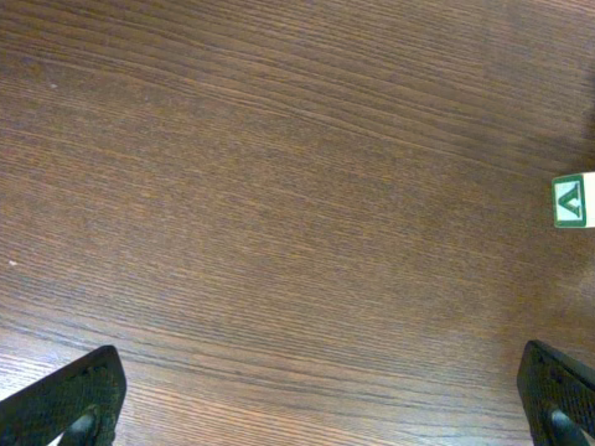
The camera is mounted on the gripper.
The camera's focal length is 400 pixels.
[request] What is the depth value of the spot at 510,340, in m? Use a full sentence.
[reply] The depth of the spot at 510,340 is 0.237 m.
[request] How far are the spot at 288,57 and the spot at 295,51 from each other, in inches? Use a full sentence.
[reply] The distance of the spot at 288,57 from the spot at 295,51 is about 0.2 in.
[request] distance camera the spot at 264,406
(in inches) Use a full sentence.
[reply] The camera sees the spot at 264,406 at a depth of 9.6 in.
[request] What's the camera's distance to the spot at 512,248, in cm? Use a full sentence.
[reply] The camera sees the spot at 512,248 at a depth of 23.8 cm.
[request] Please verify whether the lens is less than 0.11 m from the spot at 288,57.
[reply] No
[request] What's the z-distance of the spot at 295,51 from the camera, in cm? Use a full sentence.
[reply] The camera sees the spot at 295,51 at a depth of 24.5 cm.
